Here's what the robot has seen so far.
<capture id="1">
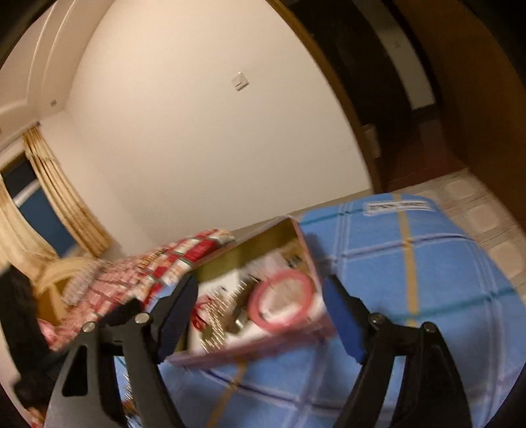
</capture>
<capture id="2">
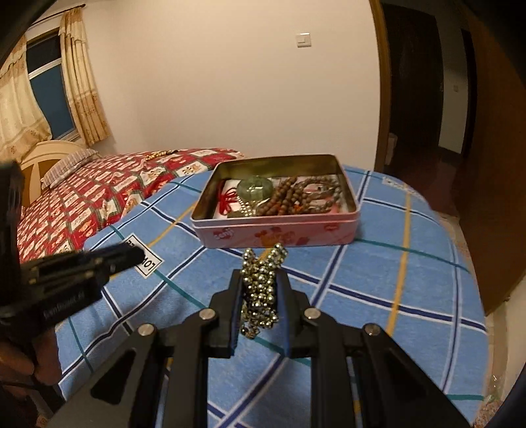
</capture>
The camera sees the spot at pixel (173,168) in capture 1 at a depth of 57.6 inches.
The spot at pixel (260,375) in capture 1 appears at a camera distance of 6.1 inches.
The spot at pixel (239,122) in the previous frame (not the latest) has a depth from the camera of 44.4 inches.
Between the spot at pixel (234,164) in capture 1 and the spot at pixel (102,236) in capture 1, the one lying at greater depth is the spot at pixel (102,236) in capture 1.
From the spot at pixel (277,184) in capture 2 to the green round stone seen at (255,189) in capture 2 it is 2.4 inches.
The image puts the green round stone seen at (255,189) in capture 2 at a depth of 11.2 inches.
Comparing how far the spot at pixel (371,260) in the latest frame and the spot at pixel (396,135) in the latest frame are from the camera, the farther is the spot at pixel (396,135) in the latest frame.
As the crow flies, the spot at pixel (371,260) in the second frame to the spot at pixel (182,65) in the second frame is 70.2 inches.
